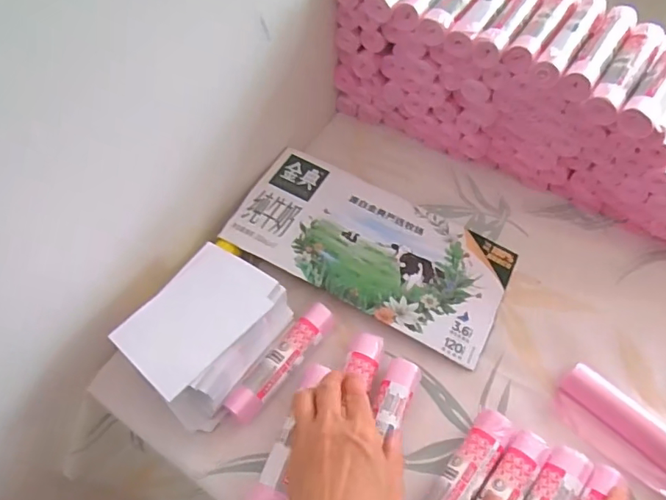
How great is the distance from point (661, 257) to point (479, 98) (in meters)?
0.239

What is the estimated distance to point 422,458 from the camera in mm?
423

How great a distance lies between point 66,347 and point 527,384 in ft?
1.268

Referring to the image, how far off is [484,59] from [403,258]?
0.196 meters

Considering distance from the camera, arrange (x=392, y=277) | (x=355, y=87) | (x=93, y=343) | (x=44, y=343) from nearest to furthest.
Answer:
(x=44, y=343), (x=93, y=343), (x=392, y=277), (x=355, y=87)

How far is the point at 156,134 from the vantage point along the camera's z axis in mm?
435

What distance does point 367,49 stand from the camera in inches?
21.45

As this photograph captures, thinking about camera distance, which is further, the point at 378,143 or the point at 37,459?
the point at 378,143

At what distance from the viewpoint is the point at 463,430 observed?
1.432 ft

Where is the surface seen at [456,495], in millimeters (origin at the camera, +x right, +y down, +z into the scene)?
(93, 183, 388)

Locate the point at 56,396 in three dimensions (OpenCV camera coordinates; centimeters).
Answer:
(-22.9, 12.1, 43.0)

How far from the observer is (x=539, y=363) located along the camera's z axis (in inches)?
18.26

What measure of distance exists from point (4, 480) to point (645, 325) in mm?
582

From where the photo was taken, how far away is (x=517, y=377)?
45.6cm

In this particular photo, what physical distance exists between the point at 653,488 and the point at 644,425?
4.7 centimetres

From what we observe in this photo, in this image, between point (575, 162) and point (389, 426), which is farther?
point (575, 162)

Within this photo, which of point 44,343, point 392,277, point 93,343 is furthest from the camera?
point 392,277

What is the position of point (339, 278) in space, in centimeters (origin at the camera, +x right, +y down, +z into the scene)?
(0.6, 2.7, 49.1)

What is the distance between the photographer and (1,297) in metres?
0.347

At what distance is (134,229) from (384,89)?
308 mm

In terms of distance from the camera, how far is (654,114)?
1.373 ft

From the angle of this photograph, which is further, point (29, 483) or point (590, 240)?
point (590, 240)

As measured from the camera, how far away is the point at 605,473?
1.298ft
